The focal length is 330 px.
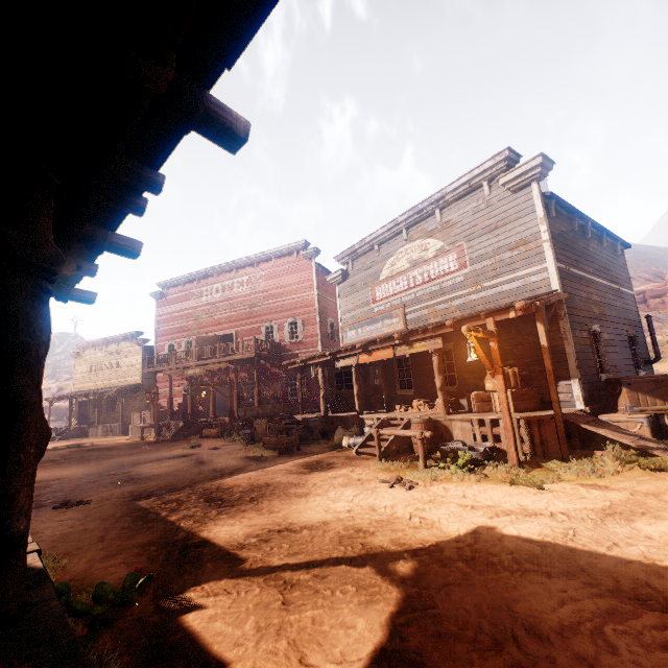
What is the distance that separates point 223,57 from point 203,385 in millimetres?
18600

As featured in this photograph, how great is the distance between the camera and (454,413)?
403 inches

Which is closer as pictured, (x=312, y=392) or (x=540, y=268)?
(x=540, y=268)

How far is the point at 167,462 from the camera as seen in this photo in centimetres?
1189

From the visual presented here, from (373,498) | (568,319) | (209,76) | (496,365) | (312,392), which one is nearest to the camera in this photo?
(209,76)

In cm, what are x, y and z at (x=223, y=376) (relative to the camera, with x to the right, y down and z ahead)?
(-846, 325, 2567)

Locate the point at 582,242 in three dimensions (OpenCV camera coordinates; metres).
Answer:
(8.49, -3.11, 11.39)

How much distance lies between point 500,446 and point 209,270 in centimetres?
2509

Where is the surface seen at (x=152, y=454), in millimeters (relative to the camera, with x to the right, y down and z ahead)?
(-7815, 5203, 14414)

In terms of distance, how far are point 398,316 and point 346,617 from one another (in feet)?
30.4

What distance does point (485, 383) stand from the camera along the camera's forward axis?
10.1m

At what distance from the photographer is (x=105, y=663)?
8.23 feet

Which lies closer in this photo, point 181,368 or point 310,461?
point 310,461

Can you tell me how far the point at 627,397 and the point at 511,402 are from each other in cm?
261

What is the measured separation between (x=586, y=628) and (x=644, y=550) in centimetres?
174

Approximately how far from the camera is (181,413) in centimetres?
2527

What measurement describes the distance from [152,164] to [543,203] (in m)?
10.8

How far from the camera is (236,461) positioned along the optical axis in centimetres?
1105

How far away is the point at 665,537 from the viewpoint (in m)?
3.84

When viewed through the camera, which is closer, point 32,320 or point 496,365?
point 32,320

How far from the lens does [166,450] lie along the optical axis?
50.9ft

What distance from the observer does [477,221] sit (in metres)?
11.3

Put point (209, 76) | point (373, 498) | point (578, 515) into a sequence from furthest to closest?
point (373, 498) > point (578, 515) > point (209, 76)
